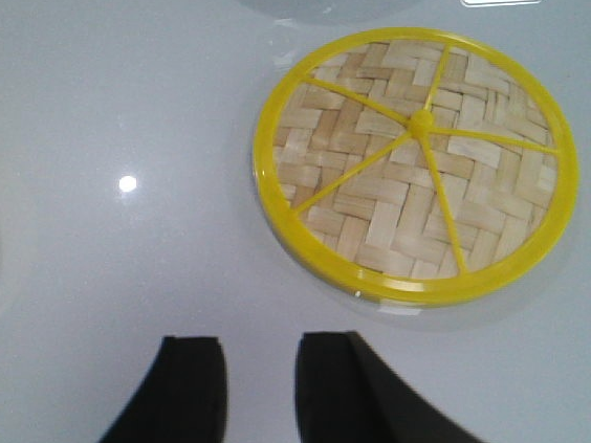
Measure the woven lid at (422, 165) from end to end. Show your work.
Physical size ≈ 21.6 cm
Endpoints: (255, 165), (575, 165)
Apparent size = 575 - 255 = 320 px
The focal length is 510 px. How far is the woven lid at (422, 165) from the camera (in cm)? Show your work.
Depth = focal length · physical size / apparent size = 510 · 21.6 / 320 = 34.4 cm
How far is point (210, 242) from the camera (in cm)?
36.1
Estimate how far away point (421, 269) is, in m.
0.323
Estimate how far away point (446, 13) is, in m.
0.435
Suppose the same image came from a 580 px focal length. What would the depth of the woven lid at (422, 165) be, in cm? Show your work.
Depth = focal length · physical size / apparent size = 580 · 21.6 / 320 = 39.1 cm
